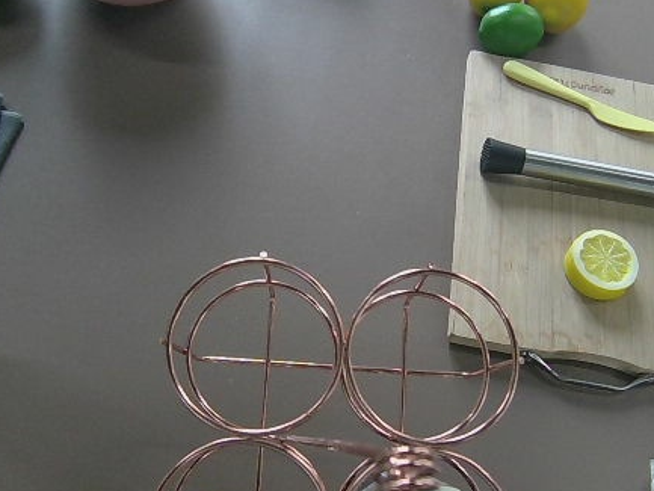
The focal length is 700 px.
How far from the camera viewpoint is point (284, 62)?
721 mm

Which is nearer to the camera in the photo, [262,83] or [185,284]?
[185,284]

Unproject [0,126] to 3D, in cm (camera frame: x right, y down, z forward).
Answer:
(-29.2, -10.7, 63.9)

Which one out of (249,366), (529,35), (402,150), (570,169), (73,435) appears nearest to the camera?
(73,435)

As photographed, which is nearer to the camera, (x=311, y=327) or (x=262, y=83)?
(x=311, y=327)

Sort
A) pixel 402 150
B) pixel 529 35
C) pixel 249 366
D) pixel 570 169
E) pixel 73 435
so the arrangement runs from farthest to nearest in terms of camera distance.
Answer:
pixel 529 35 > pixel 402 150 > pixel 570 169 > pixel 249 366 > pixel 73 435

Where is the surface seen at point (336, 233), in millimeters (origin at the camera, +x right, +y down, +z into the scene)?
(8, -11, 622)

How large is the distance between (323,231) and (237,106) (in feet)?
0.53

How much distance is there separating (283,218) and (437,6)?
1.091ft

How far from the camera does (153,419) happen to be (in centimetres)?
52.4

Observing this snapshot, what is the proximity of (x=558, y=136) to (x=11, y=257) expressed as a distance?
20.13 inches

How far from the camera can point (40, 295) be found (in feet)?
1.86

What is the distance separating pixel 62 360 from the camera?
0.54 metres

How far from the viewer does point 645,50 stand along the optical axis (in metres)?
0.78

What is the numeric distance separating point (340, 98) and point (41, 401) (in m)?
0.39

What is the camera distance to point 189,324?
0.57m

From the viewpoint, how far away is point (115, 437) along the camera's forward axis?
1.689 feet

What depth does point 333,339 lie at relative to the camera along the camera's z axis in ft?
1.86

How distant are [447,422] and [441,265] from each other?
0.463ft

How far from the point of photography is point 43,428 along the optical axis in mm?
514

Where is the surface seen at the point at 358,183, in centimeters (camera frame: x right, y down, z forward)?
(3.0, -5.7, 65.2)

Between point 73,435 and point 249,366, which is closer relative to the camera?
point 73,435

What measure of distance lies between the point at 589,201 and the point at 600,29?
25.9 centimetres
